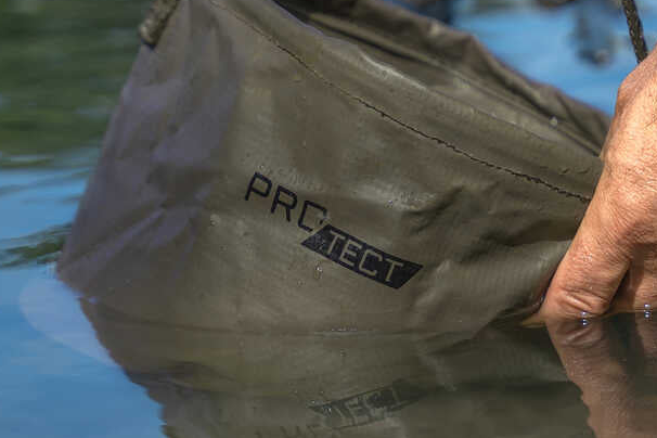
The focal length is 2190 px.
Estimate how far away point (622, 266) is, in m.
0.881
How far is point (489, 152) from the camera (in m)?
0.866
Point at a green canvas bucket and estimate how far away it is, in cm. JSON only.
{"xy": [323, 165], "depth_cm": 86.5}
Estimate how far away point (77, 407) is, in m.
0.839
